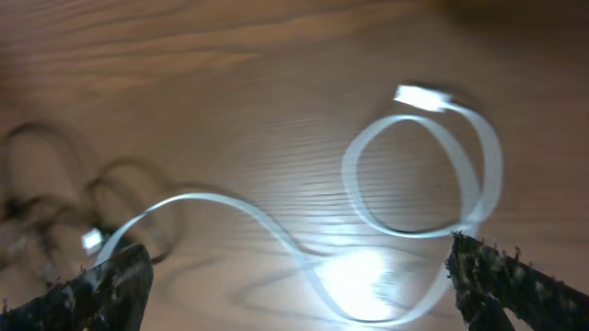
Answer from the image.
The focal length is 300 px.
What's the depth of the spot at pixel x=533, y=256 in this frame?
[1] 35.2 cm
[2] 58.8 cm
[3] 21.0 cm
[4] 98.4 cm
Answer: [3]
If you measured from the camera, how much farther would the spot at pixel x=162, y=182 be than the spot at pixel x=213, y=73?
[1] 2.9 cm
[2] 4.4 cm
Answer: [2]
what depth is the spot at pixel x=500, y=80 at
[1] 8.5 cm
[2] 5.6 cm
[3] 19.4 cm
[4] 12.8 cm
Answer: [3]
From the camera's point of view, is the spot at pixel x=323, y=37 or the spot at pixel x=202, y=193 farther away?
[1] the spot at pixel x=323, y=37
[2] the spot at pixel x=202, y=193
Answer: [2]
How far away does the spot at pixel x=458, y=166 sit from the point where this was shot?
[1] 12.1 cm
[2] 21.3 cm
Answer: [2]
